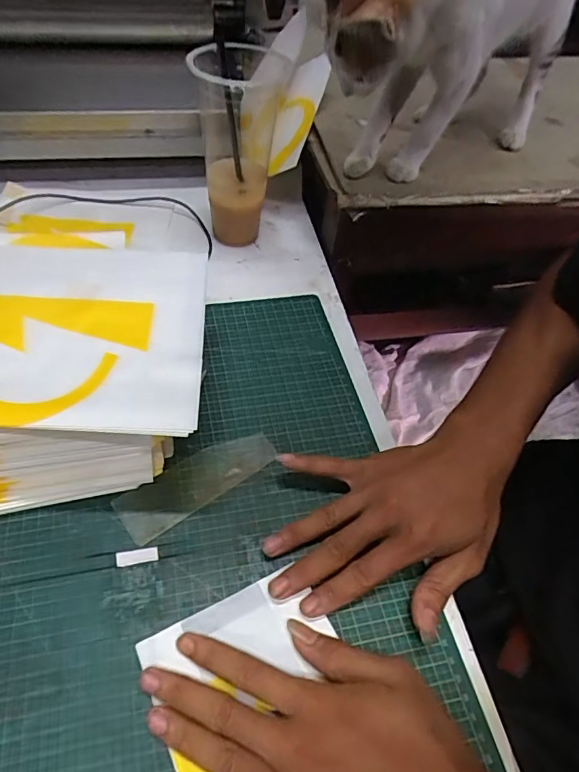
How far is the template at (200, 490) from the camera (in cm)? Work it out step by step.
Edge pixels: (124, 528), (264, 436)
Actual size ≈ 12.6 cm
Size in the image = √((264 - 124)² + (528 - 436)²) = 168 px
Focal length ≈ 490 px
Depth = focal length · actual size / size in the image = 490 · 12.6 / 168 = 36.8 cm
